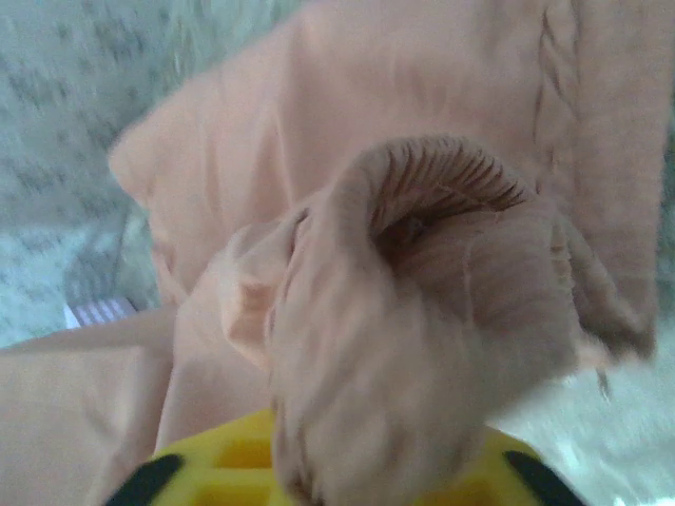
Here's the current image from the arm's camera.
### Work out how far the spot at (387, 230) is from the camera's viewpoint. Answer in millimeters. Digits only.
100

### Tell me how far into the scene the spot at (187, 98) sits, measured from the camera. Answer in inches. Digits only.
13.6

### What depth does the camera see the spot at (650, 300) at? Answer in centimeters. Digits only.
16.3

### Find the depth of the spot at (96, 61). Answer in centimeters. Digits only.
38.8

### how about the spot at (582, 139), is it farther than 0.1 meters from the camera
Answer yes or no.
Yes

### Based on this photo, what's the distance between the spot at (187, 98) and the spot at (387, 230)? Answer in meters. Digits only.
0.308

